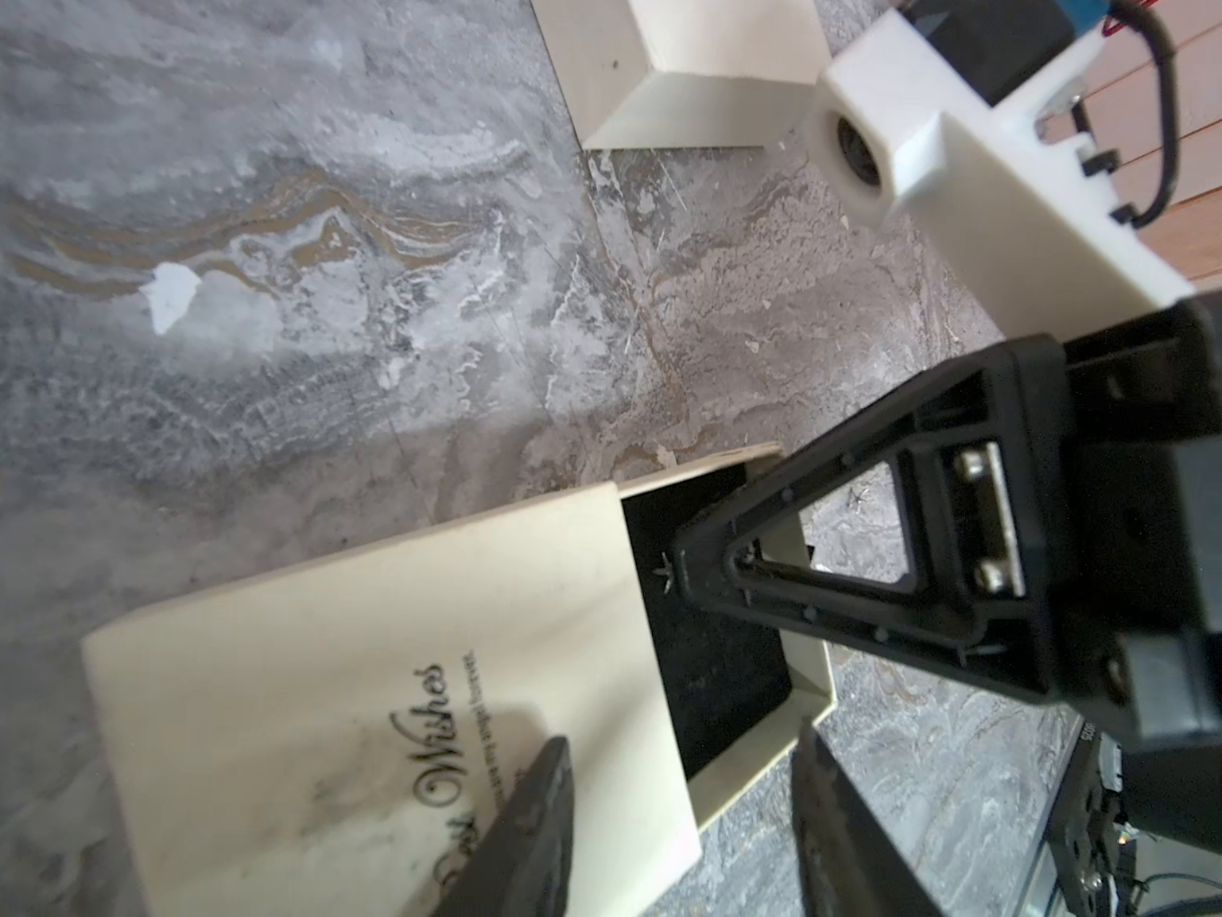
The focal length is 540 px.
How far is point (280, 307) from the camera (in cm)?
10.8
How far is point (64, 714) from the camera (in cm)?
8.4
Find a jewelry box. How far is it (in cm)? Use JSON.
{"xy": [362, 689], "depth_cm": 8.0}
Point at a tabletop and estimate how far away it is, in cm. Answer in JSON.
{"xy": [263, 334], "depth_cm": 10.6}
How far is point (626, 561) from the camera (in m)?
0.110
